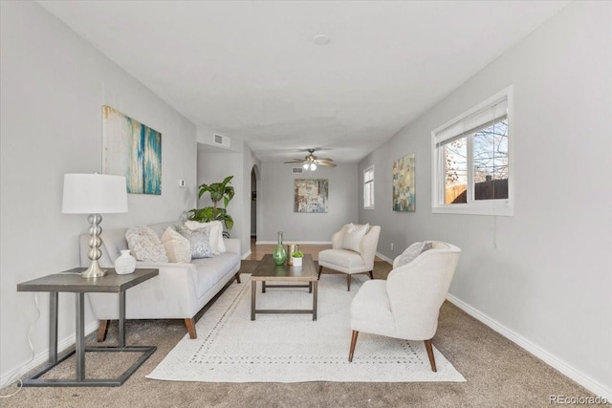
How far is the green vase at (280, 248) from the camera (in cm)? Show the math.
Edges: (279, 231), (279, 265)
Physical size ≈ 37.0 cm
Size in pixels = 265 - 231 = 34 px
Focal length ≈ 310 px
Distance = focal length × physical size / size in pixels = 310 × 37.0 / 34 = 337.4 cm
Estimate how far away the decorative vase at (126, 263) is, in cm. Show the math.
Edges: (124, 249), (124, 274)
Physical size ≈ 18.2 cm
Size in pixels = 274 - 249 = 25 px
Distance = focal length × physical size / size in pixels = 310 × 18.2 / 25 = 225.7 cm
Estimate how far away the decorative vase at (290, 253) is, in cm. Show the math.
Edges: (291, 243), (291, 265)
Physical size ≈ 24.7 cm
Size in pixels = 265 - 243 = 22 px
Distance = focal length × physical size / size in pixels = 310 × 24.7 / 22 = 348.0 cm
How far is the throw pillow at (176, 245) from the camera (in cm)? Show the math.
Edges: (170, 226), (183, 263)
Physical size ≈ 38.8 cm
Size in pixels = √((183 - 170)² + (263 - 226)²) = 39 px
Distance = focal length × physical size / size in pixels = 310 × 38.8 / 39 = 308.4 cm
